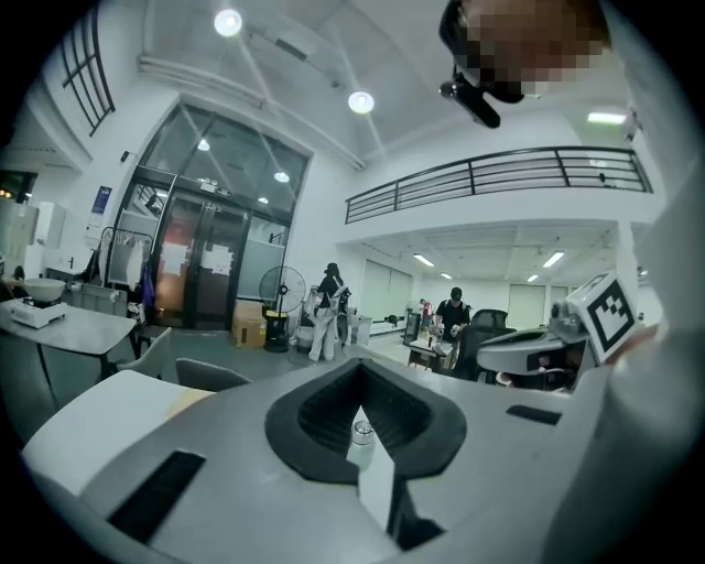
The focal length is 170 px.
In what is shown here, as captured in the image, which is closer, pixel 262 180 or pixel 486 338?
pixel 486 338

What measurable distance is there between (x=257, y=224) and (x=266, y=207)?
0.429 meters

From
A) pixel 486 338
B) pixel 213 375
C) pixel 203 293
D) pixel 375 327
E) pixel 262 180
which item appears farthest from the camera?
pixel 375 327

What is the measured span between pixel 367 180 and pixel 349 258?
226.5 cm

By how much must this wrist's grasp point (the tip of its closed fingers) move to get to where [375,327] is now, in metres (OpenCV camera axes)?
(0.659, 1.693, 5.775)

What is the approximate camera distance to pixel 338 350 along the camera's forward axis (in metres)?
3.267

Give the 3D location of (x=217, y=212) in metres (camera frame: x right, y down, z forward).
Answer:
(-2.734, -1.334, 2.572)

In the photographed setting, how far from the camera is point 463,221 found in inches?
86.52

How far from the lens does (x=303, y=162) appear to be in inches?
149.87

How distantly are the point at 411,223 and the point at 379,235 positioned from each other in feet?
2.367

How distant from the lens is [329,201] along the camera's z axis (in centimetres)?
413.5

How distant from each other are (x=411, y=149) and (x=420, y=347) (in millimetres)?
4280

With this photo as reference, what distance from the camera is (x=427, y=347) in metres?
2.411

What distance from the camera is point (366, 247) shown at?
5217 mm

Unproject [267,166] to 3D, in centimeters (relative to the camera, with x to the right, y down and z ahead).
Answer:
(-209.1, -264.2, 316.8)

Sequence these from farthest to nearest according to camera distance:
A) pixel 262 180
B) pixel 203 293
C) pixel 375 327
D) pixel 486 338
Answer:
pixel 375 327 → pixel 262 180 → pixel 203 293 → pixel 486 338

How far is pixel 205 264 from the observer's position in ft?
8.255

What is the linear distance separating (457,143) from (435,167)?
2.550 ft

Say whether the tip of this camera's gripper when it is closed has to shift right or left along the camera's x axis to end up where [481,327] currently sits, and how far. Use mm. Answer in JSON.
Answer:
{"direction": "right", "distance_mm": 924}

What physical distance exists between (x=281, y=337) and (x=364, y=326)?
232.4cm

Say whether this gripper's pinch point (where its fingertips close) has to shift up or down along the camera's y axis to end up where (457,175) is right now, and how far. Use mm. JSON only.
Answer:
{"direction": "up", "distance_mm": 1940}

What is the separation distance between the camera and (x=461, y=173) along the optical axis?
94.48 inches

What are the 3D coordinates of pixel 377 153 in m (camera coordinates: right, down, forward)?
(0.560, -3.454, 3.891)

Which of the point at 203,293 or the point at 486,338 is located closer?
the point at 486,338

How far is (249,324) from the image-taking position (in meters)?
2.454

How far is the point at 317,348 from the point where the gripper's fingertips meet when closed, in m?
2.824
